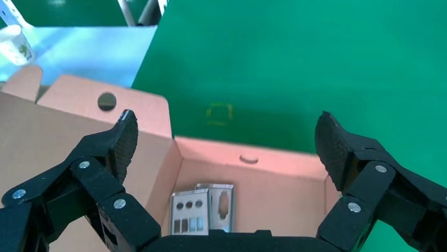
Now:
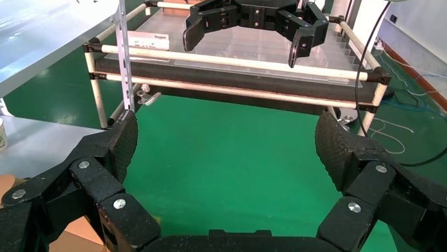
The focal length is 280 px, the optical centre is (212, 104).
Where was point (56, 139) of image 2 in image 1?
[85, 45]
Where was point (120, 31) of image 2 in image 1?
out of view
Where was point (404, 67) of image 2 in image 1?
out of view
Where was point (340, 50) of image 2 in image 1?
out of view
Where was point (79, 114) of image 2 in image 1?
hidden
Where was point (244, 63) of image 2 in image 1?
out of view
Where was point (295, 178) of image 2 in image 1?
[400, 42]
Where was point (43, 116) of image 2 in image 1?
hidden
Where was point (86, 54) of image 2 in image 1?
out of view
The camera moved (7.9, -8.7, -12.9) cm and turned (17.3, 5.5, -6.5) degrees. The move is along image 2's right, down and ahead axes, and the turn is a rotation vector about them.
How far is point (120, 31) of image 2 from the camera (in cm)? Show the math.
Same point in image 1: out of view, so can't triangulate
Depth ≈ 65.9 cm
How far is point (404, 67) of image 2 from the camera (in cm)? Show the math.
Same point in image 1: out of view, so can't triangulate
Depth ≈ 288.3 cm
